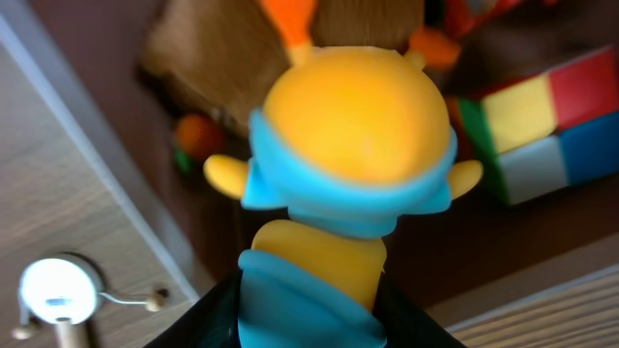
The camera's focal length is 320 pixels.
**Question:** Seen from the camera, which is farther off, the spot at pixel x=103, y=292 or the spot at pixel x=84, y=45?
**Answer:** The spot at pixel x=103, y=292

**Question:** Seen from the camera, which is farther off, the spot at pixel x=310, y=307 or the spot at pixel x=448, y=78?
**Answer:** The spot at pixel x=448, y=78

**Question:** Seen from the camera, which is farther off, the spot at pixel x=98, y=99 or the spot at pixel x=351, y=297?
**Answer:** The spot at pixel x=98, y=99

